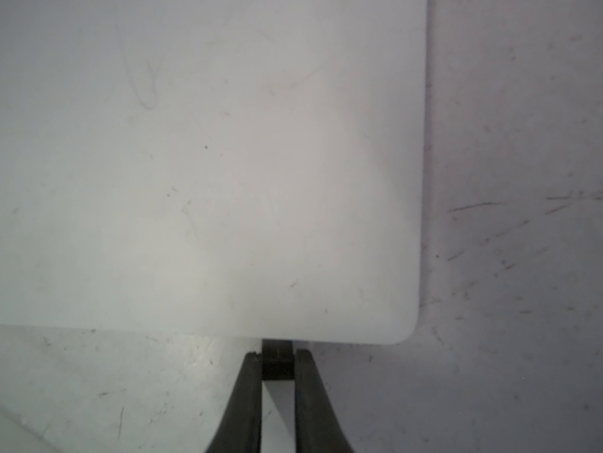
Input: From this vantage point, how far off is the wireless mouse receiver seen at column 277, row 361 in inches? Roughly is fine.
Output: 4 inches.
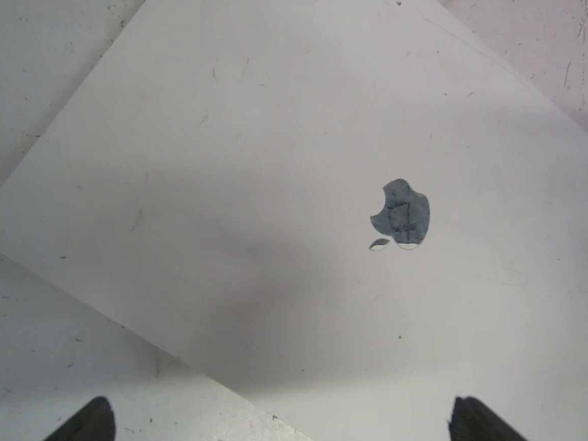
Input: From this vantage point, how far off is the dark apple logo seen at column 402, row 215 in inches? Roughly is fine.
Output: 7 inches.
